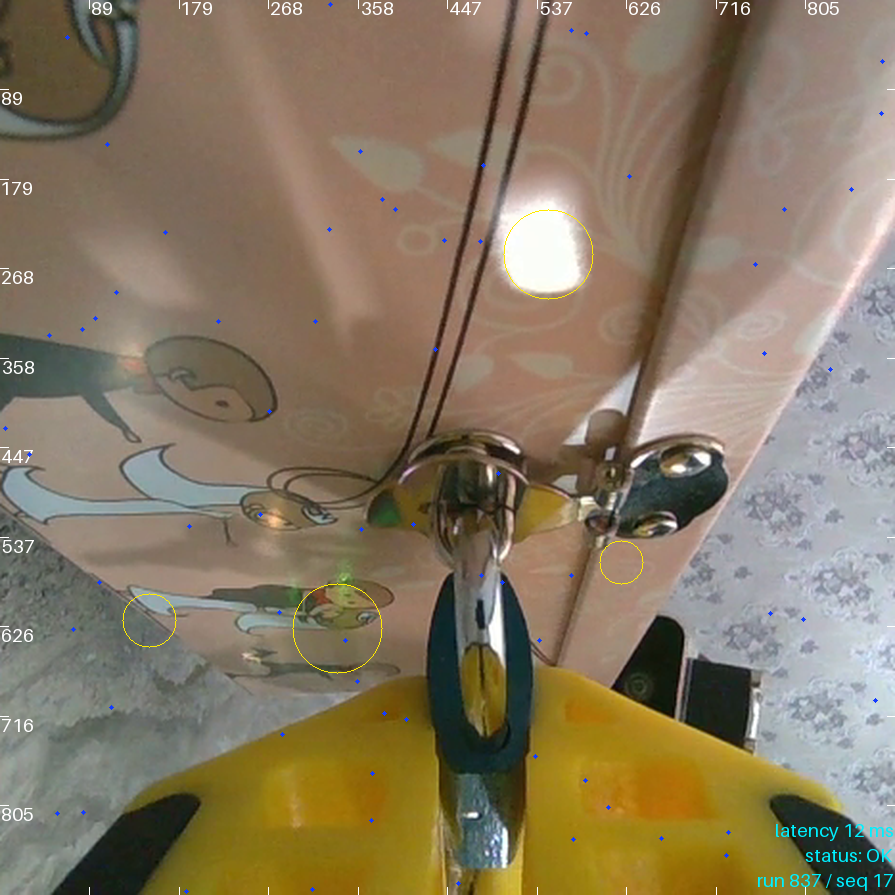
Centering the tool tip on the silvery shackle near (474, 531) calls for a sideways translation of 0.1 cm to the left.
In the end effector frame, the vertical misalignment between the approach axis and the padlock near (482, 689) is 1.7 cm up.
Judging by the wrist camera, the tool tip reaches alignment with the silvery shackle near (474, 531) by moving up.
